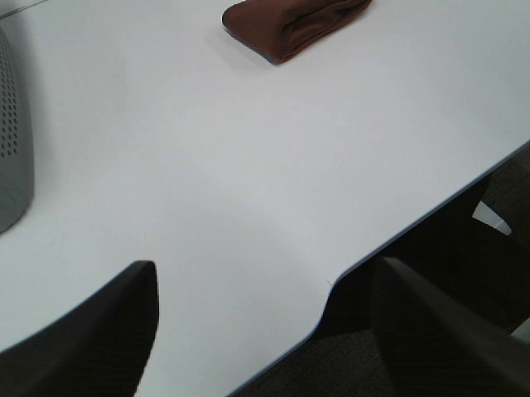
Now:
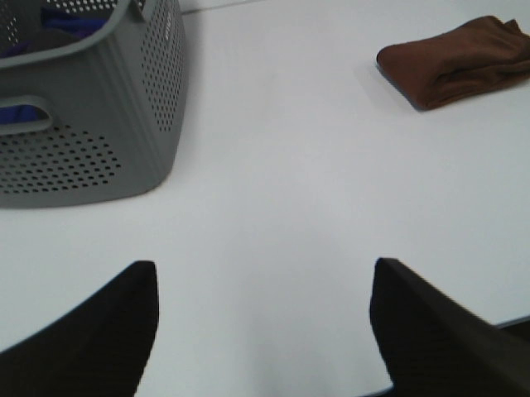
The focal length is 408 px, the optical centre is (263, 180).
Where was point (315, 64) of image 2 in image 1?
[163, 40]
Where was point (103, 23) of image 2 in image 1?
out of view
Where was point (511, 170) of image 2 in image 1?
[368, 100]
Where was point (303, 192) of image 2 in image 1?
[186, 176]
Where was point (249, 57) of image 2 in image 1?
[90, 49]
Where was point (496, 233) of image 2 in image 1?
[369, 162]
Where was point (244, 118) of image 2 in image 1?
[103, 117]
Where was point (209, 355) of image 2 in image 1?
hidden
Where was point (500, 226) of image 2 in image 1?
[371, 154]
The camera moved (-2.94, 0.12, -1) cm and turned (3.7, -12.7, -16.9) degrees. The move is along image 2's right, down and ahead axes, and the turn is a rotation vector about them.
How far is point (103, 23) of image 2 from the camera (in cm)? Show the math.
Match in image 1: out of view, so can't triangulate
Depth: about 61.4 cm
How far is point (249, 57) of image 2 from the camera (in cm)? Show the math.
Match in image 1: (90, 49)
Lens distortion: small
With the camera's turn undone = (90, 49) rotated by (-3.7, 12.7, 16.9) degrees = (228, 55)
Parallax in x = 228 - 249 = -21 px
Pixels from centre = 228 - 263 = -35 px
Depth = (focal length * move right - pixels from centre * move ahead) / parallax = (408 * (-2.94) - (-35) * (-1)) / (-21) = (-1199.52 - 35) / (-21) = -1234.52 / (-21) = 58.8 cm
